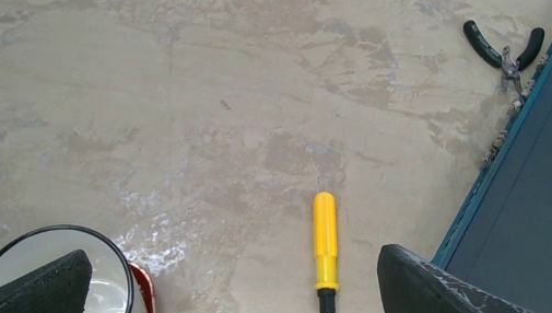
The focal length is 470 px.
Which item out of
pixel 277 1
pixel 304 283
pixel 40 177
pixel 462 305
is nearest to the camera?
pixel 462 305

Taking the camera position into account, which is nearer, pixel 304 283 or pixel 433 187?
pixel 304 283

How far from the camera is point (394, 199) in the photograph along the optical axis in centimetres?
40.9

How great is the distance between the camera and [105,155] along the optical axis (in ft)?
1.328

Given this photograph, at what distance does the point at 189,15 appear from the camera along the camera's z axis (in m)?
0.489

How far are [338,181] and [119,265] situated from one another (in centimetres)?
20.8

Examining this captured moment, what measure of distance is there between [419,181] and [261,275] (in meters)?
0.164

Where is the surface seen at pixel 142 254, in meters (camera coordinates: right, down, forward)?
(-0.106, 0.078, 0.367)

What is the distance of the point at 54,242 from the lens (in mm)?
270

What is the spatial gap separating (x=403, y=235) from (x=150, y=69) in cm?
27.9

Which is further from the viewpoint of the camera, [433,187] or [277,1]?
[277,1]

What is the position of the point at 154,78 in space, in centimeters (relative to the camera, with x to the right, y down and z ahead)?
(-11.6, -7.4, 44.8)

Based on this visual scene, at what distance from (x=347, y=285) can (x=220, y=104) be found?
0.198 m

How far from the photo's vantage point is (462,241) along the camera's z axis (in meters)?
0.349

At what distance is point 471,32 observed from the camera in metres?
0.499

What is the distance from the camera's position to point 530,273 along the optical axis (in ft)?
1.123

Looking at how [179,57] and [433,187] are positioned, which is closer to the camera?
[433,187]

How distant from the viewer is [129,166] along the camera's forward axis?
402 mm

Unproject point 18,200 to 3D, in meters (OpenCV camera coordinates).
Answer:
(-0.214, 0.037, 0.379)

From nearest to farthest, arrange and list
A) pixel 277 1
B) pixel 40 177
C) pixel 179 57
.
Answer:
pixel 40 177, pixel 179 57, pixel 277 1

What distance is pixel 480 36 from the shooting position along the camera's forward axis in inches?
19.50

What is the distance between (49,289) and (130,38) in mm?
396

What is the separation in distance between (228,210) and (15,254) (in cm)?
17.0
